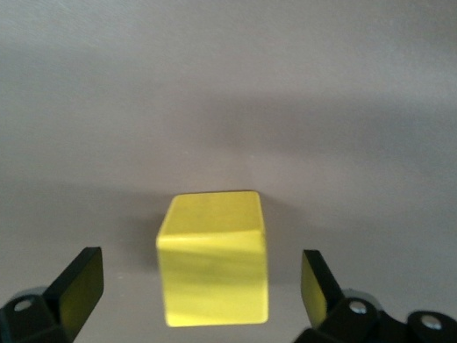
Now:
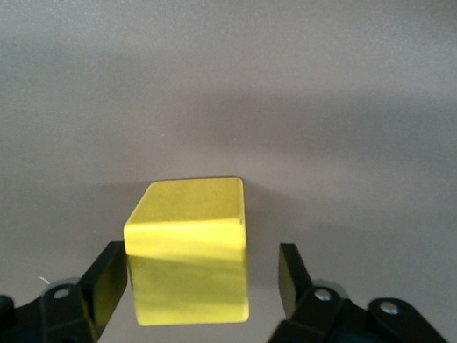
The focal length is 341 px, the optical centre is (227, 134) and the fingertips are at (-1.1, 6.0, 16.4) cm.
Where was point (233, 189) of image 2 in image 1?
[252, 203]
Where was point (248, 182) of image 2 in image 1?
[265, 194]
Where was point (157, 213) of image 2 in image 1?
[186, 226]
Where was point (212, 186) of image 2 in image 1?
[232, 199]
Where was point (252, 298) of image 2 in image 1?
[271, 300]
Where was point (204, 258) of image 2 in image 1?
[229, 266]
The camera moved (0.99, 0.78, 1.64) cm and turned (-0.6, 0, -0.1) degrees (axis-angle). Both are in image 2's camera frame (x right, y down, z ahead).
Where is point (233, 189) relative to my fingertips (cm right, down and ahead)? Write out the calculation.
Match in image 1: (252, 203)
Lens distortion: small
Corrected for the turn = (252, 203) rotated by (0.6, 0, 0.1) degrees = (252, 199)
Parallax in x = 252 − 233 = 19 px
Pixels from centre = 252 − 227 = 25 px
Depth = (focal length × move right − pixels from centre × move ahead) / parallax = (341 × 0.99 − 25 × 1.64) / 19 = (337.59 − 41) / 19 = 296.59 / 19 = 15.6 cm
Right of the camera = (x − centre x) × depth / focal length = (233 − 227) × 15.6 / 341 = 0.3 cm
Down from the camera = (y − centre y) × depth / focal length = (189 − 134) × 15.6 / 341 = 2.5 cm
From the fingertips = (right, down, depth) − fingertips = (0.3, 2.5, 15.6) − (-1.1, 6.0, 16.4) = (1.4, -3.5, -0.8) cm
Would the fingertips close on that exact spot? no
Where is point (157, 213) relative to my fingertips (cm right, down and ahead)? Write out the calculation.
Match in image 1: (186, 226)
Lens distortion: small
Corrected for the turn = (186, 226) rotated by (0.6, 0, 0.1) degrees = (186, 222)
Parallax in x = 186 − 157 = 29 px
Pixels from centre = 186 − 227 = -41 px
Depth = (focal length × move right − pixels from centre × move ahead) / parallax = (341 × 0.99 − (-41) × 1.64) / 29 = (337.59 − (-67.24)) / 29 = 404.83 / 29 = 14.0 cm
Right of the camera = (x − centre x) × depth / focal length = (157 − 227) × 14.0 / 341 = -2.9 cm
Down from the camera = (y − centre y) × depth / focal length = (213 − 134) × 14.0 / 341 = 3.2 cm
From the fingertips = (right, down, depth) − fingertips = (-2.9, 3.2, 14.0) − (-1.1, 6.0, 16.4) = (-1.8, -2.8, -2.4) cm
Would the fingertips close on that exact spot? no
